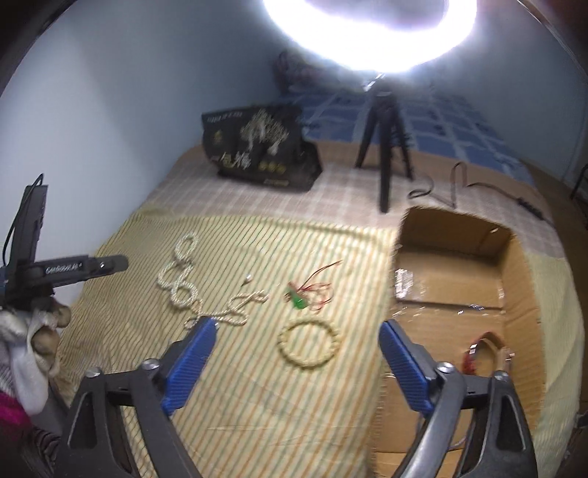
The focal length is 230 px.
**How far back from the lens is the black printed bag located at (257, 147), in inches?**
13.9 in

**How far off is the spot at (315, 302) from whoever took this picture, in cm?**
25.0 cm

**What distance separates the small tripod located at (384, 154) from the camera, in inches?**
11.2 in

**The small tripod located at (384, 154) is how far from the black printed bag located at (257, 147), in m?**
0.209 m

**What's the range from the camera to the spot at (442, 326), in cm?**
19.8 cm

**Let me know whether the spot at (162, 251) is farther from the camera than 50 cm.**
no

